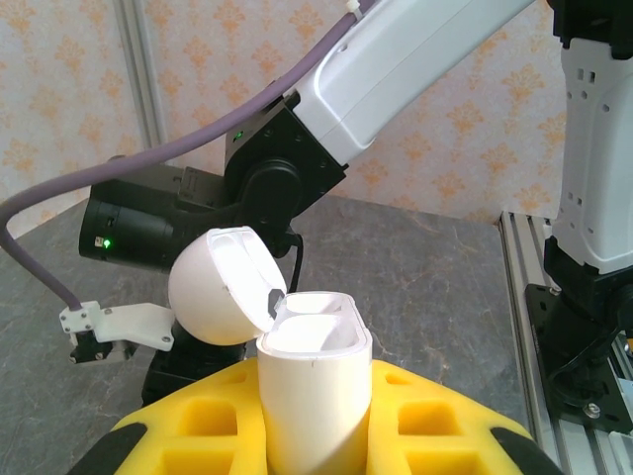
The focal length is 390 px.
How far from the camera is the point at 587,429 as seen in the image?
366 millimetres

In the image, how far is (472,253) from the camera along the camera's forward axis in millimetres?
591

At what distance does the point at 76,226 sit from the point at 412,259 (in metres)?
0.526

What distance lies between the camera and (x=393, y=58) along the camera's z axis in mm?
211

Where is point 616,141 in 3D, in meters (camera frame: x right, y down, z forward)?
(0.210, -0.067, 0.265)

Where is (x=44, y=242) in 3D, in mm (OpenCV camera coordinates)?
(-399, 7, 574)

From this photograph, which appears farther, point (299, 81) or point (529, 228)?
point (529, 228)

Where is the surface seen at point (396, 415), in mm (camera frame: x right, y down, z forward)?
(14, 30, 65)

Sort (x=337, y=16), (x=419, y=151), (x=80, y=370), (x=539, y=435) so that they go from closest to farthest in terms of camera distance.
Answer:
1. (x=539, y=435)
2. (x=80, y=370)
3. (x=337, y=16)
4. (x=419, y=151)

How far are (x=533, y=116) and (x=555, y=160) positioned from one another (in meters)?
0.085

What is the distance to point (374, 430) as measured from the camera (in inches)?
2.40

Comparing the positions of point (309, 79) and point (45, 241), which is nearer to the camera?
point (309, 79)

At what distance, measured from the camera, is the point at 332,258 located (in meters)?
0.568

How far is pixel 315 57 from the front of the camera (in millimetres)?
222

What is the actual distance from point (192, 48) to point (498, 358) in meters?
0.715

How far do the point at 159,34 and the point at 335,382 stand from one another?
834 millimetres

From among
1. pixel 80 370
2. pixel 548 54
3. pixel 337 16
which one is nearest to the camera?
pixel 80 370

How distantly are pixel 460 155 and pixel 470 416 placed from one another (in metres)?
0.677

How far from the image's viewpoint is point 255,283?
0.072 m

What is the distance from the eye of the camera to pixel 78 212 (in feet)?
2.124

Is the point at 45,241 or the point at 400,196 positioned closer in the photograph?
the point at 45,241

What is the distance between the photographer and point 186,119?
808mm

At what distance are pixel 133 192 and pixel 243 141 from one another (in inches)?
3.04
